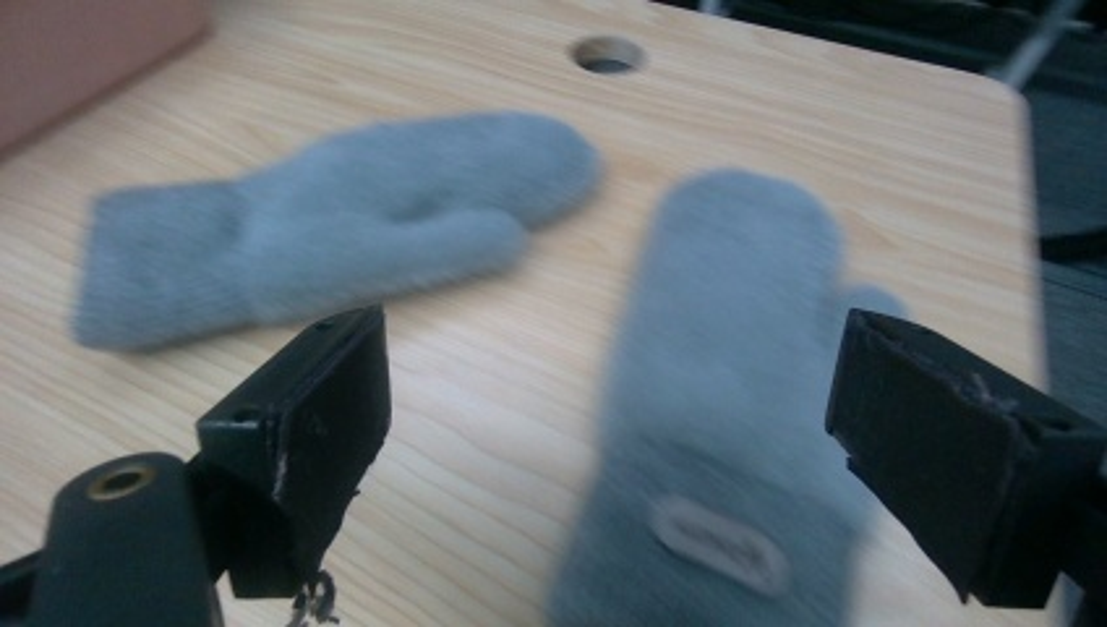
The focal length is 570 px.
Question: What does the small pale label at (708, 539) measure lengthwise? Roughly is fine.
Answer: about 4 cm

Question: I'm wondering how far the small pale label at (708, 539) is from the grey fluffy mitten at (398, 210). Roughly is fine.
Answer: about 17 cm

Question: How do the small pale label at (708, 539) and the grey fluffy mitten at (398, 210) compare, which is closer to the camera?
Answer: the small pale label

